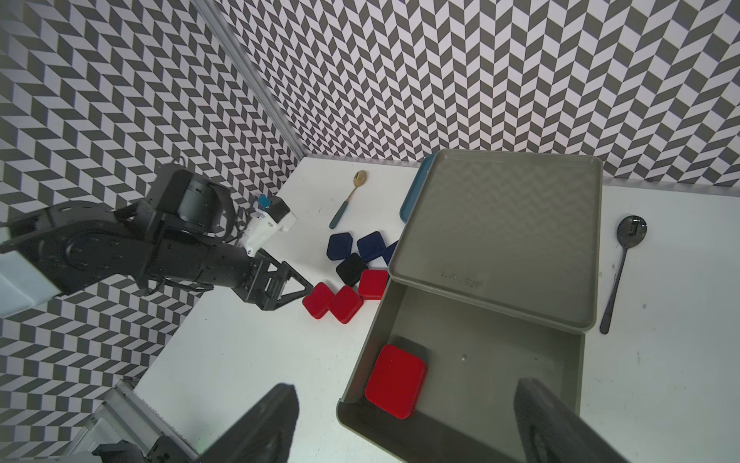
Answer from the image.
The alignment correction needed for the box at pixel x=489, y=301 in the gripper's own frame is 9.0 cm right and 7.1 cm down.
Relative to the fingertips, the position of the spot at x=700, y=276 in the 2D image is higher.
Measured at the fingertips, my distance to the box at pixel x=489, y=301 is 17.9 cm.
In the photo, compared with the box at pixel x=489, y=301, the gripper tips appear lower.
